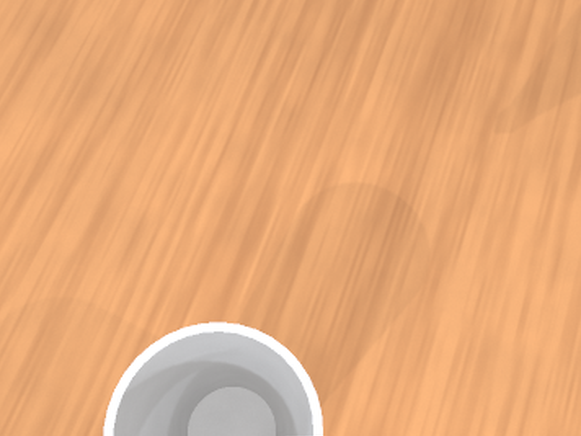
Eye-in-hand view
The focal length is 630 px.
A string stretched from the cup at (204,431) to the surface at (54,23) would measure 24 centimetres.
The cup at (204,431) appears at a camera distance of 29 centimetres.
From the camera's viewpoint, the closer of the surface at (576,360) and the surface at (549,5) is the surface at (576,360).
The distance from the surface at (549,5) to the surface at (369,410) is 26 centimetres.
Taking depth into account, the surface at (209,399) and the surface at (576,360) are 18 centimetres apart.
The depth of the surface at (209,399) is 29 centimetres.
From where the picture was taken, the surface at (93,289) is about 31 centimetres away.
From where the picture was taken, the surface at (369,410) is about 30 centimetres away.
